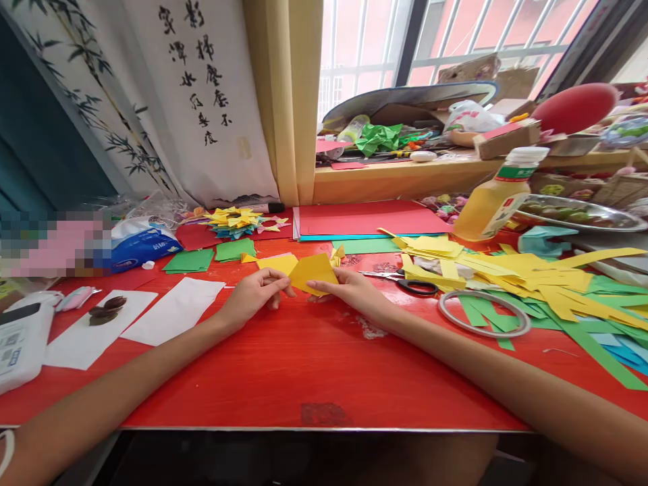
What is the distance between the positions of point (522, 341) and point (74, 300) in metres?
0.618

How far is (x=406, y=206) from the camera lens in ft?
2.031

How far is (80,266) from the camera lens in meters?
0.348

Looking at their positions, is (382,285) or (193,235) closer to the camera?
(382,285)

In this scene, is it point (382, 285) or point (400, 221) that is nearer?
point (382, 285)

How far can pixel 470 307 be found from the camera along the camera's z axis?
1.056 feet

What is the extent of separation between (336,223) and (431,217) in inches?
8.57

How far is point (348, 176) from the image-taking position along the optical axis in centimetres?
56.0

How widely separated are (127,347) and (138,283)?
15.3cm

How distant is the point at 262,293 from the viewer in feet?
0.836

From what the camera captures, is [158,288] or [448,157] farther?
[448,157]

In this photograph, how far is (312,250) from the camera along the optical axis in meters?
0.438

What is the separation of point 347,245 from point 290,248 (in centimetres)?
11.7

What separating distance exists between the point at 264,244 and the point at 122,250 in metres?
0.270

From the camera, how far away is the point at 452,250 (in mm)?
411

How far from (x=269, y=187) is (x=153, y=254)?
341 mm

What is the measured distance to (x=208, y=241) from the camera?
0.450m

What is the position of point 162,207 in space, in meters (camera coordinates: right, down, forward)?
(-0.434, -0.127, 0.512)

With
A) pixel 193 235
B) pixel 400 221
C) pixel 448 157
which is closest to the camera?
pixel 193 235

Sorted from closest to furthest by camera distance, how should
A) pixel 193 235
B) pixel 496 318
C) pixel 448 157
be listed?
pixel 496 318 < pixel 193 235 < pixel 448 157

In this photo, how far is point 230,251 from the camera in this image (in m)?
0.424

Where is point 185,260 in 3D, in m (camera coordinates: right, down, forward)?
(-0.282, 0.046, 0.393)

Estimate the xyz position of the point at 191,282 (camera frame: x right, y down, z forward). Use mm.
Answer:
(-231, 92, 336)
